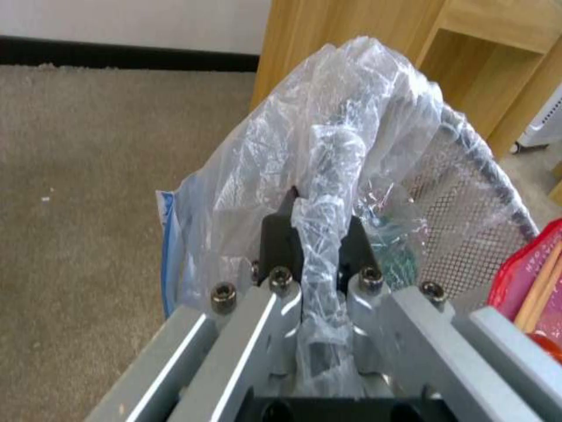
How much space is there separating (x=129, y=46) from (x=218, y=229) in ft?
2.696

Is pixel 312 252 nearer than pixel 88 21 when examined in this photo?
Yes

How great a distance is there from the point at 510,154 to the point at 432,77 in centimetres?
74.2

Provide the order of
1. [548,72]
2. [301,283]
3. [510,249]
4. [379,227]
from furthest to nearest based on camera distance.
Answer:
1. [548,72]
2. [510,249]
3. [379,227]
4. [301,283]

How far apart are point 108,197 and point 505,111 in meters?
0.977

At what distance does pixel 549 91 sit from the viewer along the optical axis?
0.745 metres

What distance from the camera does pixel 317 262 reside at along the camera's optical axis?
97 millimetres

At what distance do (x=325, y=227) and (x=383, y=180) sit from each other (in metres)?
0.083

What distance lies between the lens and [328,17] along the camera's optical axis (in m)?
0.516

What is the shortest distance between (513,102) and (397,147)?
862 millimetres

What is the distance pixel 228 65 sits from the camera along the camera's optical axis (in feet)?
3.107

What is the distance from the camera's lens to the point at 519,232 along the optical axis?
0.192 m

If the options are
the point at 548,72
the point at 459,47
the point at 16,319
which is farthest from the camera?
the point at 459,47

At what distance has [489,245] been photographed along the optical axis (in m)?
0.200

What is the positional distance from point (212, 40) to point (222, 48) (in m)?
0.040

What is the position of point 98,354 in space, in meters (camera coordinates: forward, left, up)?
(0.396, 0.257, -0.152)

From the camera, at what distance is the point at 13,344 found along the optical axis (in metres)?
0.373

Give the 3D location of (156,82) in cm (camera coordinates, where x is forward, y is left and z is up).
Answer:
(80.4, 35.4, 27.0)

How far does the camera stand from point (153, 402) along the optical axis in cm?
6.1

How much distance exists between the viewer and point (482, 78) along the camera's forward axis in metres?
0.797

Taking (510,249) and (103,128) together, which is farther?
(103,128)

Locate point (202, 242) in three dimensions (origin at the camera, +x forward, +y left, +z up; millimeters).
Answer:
(134, 37, -11)

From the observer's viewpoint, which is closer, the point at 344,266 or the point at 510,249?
the point at 344,266
